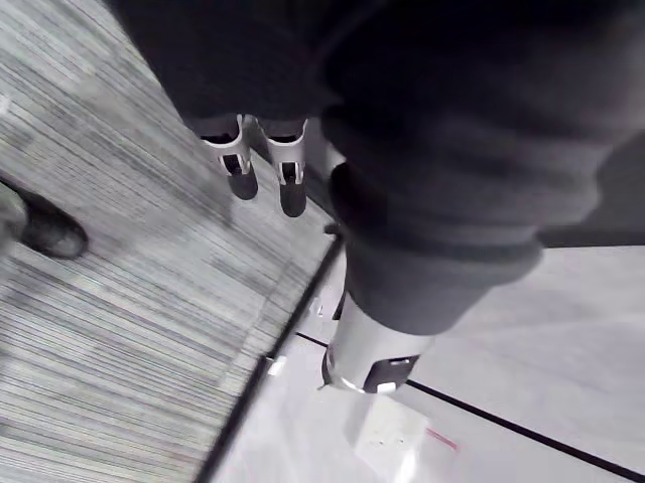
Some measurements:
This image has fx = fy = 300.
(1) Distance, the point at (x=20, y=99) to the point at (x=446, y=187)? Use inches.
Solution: Just about 25.0 inches.
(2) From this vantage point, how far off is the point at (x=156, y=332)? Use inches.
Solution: It's 22.1 inches away.
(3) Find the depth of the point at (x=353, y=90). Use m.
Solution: Looks like 0.064 metres.
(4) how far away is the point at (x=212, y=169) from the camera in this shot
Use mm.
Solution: Around 590 millimetres.
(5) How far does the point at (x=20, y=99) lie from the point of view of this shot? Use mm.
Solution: Looks like 441 millimetres.
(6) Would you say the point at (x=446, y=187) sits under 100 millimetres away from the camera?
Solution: Yes
